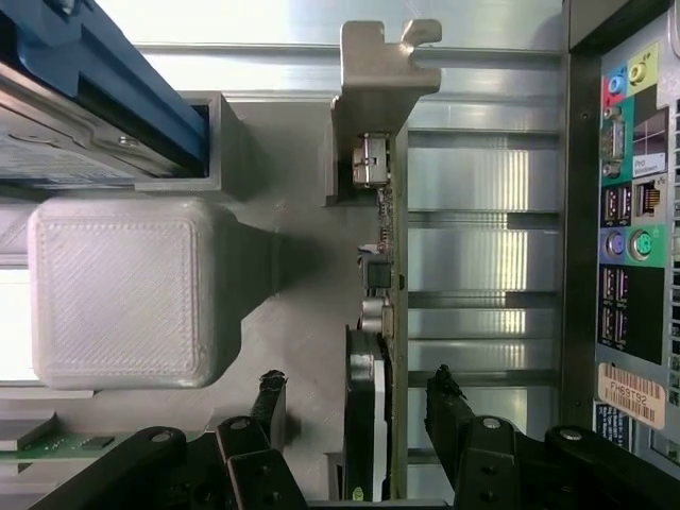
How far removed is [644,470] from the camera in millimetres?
82

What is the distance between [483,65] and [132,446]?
0.700 ft

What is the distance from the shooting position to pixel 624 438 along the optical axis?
0.638 feet

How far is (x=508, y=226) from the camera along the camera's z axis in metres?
0.208

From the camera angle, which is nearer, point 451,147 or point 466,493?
point 466,493

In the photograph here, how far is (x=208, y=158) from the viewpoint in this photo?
16.2 cm

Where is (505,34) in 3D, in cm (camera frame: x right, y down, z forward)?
(8.2, -11.1, 20.4)

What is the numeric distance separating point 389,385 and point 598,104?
6.39 inches

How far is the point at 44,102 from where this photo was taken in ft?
0.271

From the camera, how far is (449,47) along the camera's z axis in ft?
0.669

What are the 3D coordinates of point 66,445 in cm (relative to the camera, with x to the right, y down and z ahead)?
(-12.1, 8.2, 18.3)

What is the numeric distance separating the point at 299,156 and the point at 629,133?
0.142 meters

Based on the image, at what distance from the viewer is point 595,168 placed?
0.190m

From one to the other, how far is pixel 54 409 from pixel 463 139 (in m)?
0.236

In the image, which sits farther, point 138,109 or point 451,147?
point 451,147

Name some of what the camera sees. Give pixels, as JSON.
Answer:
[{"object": "gpu", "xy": [385, 223]}]

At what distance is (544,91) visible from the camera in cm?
20.6
